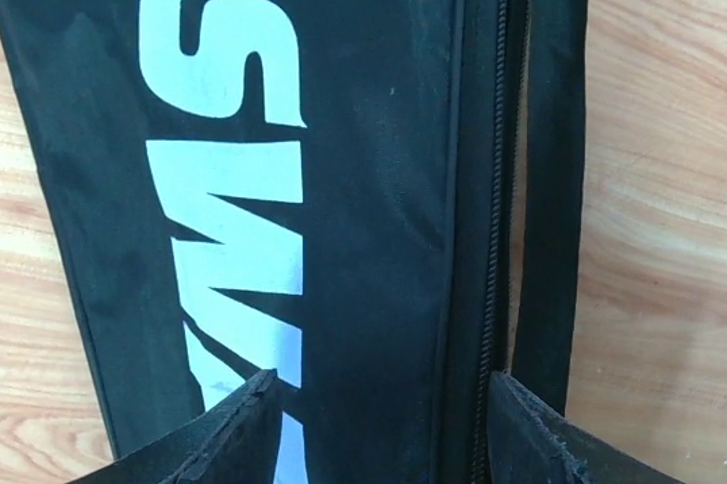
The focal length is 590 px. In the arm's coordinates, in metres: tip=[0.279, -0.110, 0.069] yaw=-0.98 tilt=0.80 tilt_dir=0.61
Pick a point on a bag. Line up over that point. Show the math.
Bag: pixel (272, 126)
Spot straight below the gripper: (384, 374)
Gap right in the image ≈ -0.033 m
Gap up in the image ≈ 0.070 m
Image right, in the arm's axes = (cos(yaw), sin(yaw)) = (cos(-0.98), sin(-0.98)) = (0.557, -0.830)
Image up, in the arm's axes = (-sin(yaw), cos(yaw)) = (0.830, 0.557)
Move = gap right × image right + gap up × image up = -0.033 × (0.557, -0.830) + 0.070 × (0.830, 0.557) = (0.040, 0.066) m
New position = tip + move = (0.279, -0.110) + (0.040, 0.066) = (0.319, -0.044) m
Length of the move = √(0.040² + 0.066²) = 0.077 m
Already lined up (within 0.02 m)? 0.077 ≥ 0.02, so no
